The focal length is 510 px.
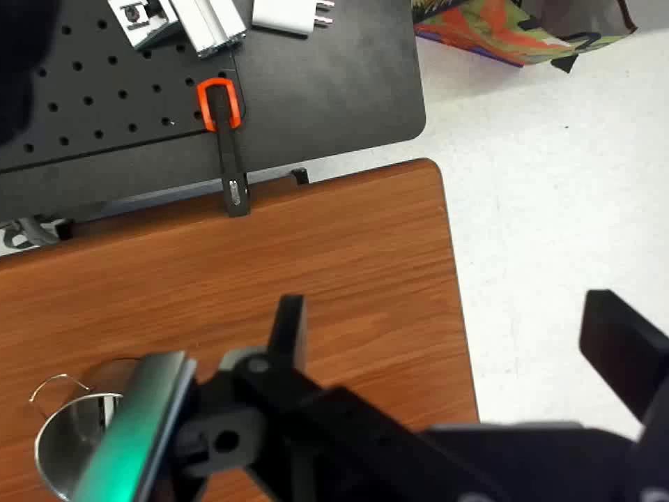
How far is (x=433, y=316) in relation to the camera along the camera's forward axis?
47.4 centimetres

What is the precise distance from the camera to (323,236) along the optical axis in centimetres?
43.9

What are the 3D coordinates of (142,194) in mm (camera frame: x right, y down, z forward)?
(-160, -47, 436)

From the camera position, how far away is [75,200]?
0.41 meters

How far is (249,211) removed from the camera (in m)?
0.42

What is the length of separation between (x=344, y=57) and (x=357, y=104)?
0.04 metres

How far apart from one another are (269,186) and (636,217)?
1.24 metres

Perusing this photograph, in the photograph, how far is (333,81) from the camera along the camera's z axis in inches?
16.45

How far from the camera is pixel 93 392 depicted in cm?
37.2

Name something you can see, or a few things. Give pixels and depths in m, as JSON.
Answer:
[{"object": "pot", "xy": [59, 450], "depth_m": 0.400}]

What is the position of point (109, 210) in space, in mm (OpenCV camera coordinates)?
(-195, -35, 455)

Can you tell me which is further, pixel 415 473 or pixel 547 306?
pixel 547 306

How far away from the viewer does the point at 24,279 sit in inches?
15.98

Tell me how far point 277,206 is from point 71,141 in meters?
0.16

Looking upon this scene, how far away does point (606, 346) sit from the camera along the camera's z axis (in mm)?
139

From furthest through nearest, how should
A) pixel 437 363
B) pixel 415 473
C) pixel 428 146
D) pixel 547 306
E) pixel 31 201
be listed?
pixel 547 306 → pixel 428 146 → pixel 437 363 → pixel 31 201 → pixel 415 473

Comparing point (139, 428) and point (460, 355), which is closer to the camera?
point (139, 428)

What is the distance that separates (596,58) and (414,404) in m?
1.11
